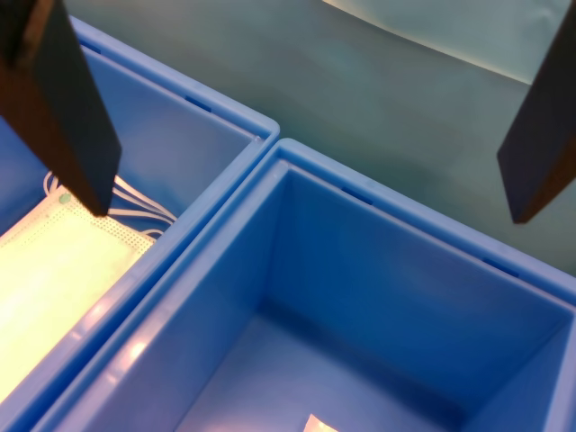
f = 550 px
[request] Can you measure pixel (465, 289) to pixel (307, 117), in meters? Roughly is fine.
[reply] 0.24 m
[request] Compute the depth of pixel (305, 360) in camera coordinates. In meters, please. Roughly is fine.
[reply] 0.33 m
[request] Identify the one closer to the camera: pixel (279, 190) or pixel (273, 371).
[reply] pixel (279, 190)
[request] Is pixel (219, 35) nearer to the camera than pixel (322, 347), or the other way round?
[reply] pixel (322, 347)
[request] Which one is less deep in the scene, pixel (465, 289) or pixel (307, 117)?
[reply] pixel (465, 289)
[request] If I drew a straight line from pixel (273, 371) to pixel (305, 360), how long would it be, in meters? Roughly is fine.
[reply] 0.02 m
